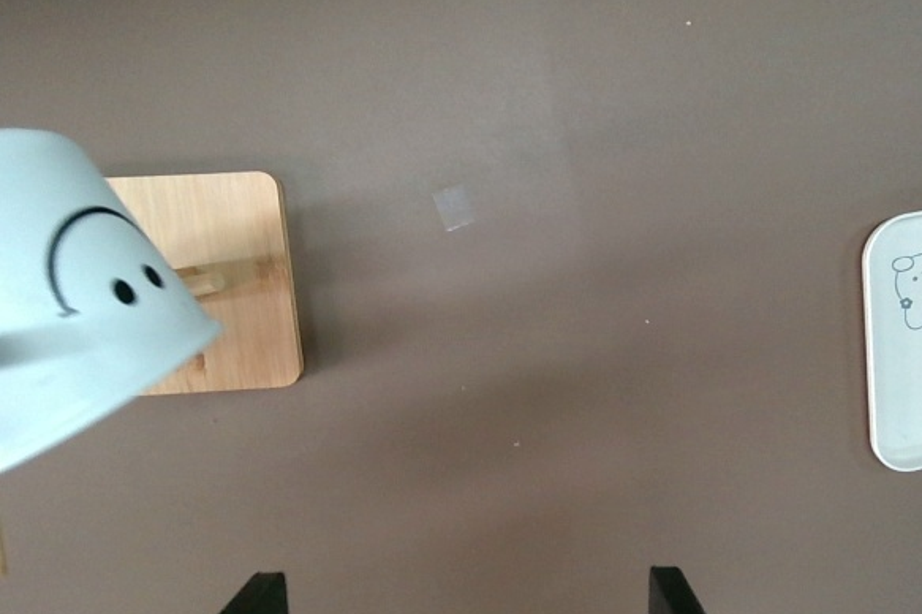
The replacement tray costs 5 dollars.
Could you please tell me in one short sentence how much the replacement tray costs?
The replacement tray costs 5 dollars.
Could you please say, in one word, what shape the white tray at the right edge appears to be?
Rectangular
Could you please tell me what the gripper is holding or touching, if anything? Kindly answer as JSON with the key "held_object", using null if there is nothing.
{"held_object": null}
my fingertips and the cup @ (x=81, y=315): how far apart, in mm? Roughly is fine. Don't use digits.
one hundred sixty millimetres
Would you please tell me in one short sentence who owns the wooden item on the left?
I'm sorry, but I can't tell who owns it from the photo.
